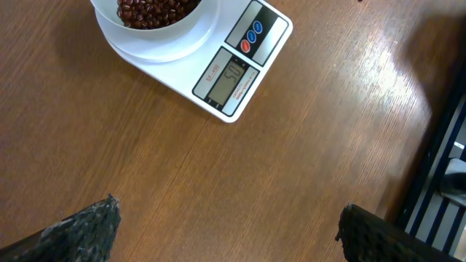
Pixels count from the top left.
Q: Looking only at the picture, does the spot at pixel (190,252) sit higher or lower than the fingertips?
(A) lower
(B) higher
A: A
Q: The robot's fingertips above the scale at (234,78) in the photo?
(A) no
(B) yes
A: A
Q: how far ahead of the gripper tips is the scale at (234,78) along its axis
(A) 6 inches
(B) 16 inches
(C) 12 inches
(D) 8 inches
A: D
